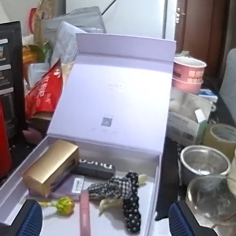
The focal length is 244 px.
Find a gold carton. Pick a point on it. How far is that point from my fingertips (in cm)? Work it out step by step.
Where the fingertips would meet: pixel (107, 205), depth ≈ 12.9 cm
Gold carton: pixel (52, 170), depth ≈ 37.9 cm
Ahead = object depth − fingertip depth = 37.9 − 12.9 = 25.0 cm
Right of the fingertips ≈ -8.6 cm
Down from the fingertips ≈ 1.4 cm
Total distance = √(ahead² + right² + down²) = √(25.0² + (-8.6)² + 1.4²) = 26.5 cm
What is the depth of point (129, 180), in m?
0.351
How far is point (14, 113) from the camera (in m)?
0.499
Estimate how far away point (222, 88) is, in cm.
88.2
